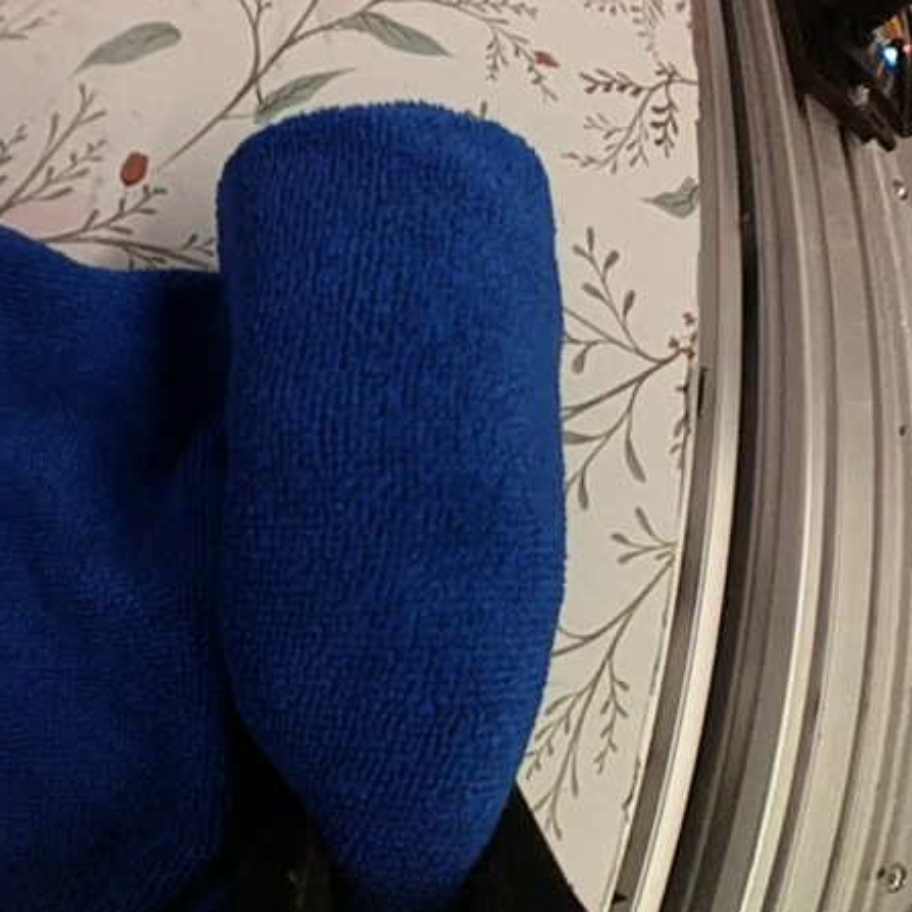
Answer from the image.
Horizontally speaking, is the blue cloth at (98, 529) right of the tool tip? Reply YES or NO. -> NO
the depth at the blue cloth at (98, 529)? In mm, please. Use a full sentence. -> Seen from the camera, the blue cloth at (98, 529) lies at a depth of 96 mm.
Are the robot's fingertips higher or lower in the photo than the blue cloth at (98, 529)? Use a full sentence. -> In the photo, the robot's fingertips appear lower than the blue cloth at (98, 529).
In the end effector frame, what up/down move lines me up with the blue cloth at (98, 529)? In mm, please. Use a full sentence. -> The gripper's vertical error to the blue cloth at (98, 529), expressed in its own frame, is 32 mm up.
